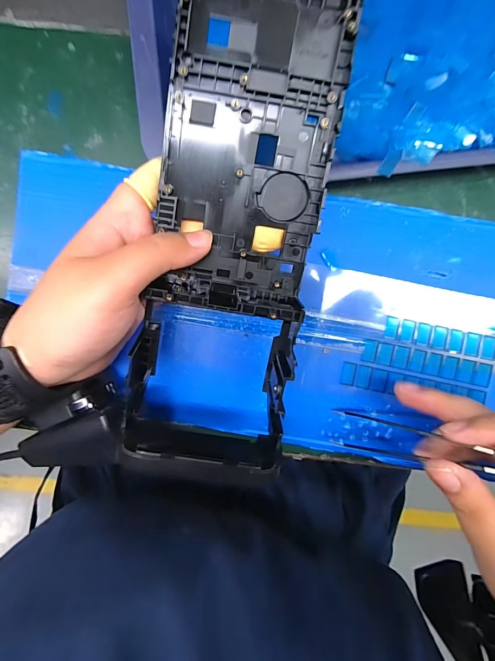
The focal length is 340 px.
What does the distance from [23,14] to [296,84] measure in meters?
0.19

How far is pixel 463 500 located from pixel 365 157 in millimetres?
180

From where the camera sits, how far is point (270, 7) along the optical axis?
0.12 m

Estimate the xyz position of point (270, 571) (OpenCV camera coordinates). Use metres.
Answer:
(0.011, 0.123, 0.194)

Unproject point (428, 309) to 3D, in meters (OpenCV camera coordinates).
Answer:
(0.106, -0.015, 0.208)

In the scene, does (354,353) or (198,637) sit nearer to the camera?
(198,637)

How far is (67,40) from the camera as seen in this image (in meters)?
0.18

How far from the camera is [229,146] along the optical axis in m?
0.14

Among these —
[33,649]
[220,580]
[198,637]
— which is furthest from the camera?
[220,580]

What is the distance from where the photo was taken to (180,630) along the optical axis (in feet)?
0.50

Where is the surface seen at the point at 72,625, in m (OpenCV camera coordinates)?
(-0.066, 0.109, 0.136)

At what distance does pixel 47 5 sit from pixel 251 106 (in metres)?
0.17

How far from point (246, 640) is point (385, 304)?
17.5cm

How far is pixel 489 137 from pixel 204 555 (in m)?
0.28

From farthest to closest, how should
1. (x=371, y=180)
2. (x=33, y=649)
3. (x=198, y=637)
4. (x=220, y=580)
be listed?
(x=371, y=180), (x=220, y=580), (x=198, y=637), (x=33, y=649)

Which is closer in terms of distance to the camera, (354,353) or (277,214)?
(277,214)

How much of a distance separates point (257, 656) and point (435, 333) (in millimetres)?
178

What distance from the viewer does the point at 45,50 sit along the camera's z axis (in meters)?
0.18

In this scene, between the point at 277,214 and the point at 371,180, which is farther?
the point at 371,180

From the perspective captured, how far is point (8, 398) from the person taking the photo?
141 millimetres

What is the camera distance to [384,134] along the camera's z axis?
0.19m

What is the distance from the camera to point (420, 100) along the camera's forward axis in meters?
0.19

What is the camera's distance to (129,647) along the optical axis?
140mm
